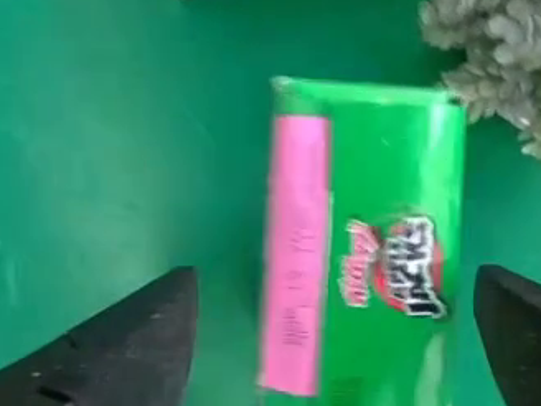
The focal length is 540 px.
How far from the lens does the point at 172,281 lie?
0.319 feet

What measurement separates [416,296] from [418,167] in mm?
26

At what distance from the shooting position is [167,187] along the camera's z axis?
0.748 ft

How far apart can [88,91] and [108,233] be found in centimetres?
6.0

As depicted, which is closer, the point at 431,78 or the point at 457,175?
the point at 457,175

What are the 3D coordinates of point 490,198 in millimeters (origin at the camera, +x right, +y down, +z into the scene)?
(96, -2, 231)

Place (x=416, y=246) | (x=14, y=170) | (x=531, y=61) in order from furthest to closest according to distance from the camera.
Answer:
(x=14, y=170) > (x=531, y=61) > (x=416, y=246)

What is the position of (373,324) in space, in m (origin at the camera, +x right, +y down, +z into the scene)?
(0.020, 0.024, 0.106)

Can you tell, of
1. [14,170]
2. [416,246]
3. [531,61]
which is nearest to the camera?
[416,246]

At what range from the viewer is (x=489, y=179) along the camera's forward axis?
0.760 feet

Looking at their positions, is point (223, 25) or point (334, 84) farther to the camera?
point (223, 25)

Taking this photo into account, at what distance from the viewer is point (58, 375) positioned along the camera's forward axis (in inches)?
2.57

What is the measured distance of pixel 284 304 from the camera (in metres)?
0.108

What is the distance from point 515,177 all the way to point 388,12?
91 millimetres

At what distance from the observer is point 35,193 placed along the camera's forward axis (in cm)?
22.7

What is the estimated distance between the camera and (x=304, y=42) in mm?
233

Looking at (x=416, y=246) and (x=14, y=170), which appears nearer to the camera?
(x=416, y=246)

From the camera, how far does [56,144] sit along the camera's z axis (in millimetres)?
228

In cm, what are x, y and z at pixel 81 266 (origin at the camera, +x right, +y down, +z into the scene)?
(-7.7, 2.6, 22.5)

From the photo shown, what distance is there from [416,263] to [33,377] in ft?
0.234

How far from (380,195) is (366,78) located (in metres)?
0.137

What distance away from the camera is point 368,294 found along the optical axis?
0.106 meters

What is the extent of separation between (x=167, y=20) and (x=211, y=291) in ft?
0.381
